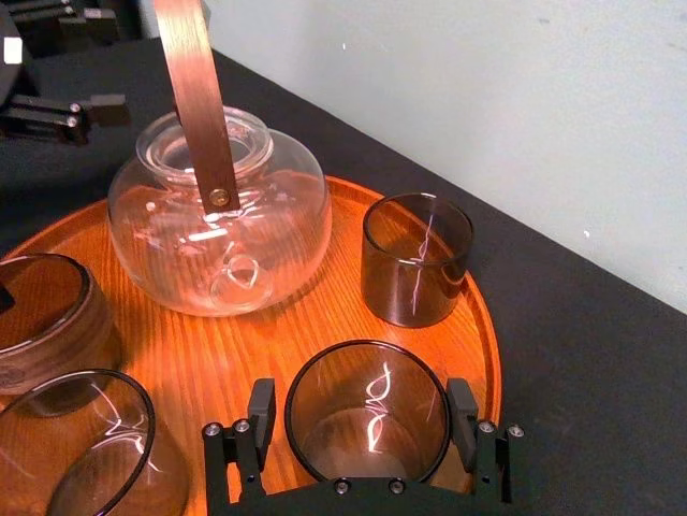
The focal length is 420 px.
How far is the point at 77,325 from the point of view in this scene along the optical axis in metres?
0.204

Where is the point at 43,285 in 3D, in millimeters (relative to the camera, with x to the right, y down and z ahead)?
(-175, 12, 242)

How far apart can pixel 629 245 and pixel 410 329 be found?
0.177 m

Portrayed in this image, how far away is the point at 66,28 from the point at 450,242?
29.1 centimetres

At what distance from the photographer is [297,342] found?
0.859ft

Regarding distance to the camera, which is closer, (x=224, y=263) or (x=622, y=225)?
(x=224, y=263)

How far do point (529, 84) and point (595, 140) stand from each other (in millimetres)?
63

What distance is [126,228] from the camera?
0.803ft

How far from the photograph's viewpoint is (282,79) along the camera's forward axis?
0.559m

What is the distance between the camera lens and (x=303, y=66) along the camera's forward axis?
1.687 ft

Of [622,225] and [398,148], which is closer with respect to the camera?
[622,225]

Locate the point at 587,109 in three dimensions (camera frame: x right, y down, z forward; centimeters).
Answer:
(16.5, -10.6, 28.6)

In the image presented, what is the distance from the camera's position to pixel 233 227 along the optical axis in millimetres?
232

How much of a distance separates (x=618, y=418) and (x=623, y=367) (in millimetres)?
37

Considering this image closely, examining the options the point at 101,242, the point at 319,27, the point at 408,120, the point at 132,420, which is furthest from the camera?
the point at 319,27

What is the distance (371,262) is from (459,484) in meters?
0.124

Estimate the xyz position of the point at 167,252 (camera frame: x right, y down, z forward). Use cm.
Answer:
(-10.1, -0.7, 23.8)

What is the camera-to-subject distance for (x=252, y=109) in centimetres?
51.3

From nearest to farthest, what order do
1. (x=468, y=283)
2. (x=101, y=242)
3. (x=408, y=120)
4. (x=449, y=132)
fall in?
1. (x=468, y=283)
2. (x=101, y=242)
3. (x=449, y=132)
4. (x=408, y=120)

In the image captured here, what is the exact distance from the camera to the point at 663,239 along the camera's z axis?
0.284m

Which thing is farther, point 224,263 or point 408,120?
point 408,120

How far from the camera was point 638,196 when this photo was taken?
0.285 meters

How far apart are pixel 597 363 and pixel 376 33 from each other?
0.341 m
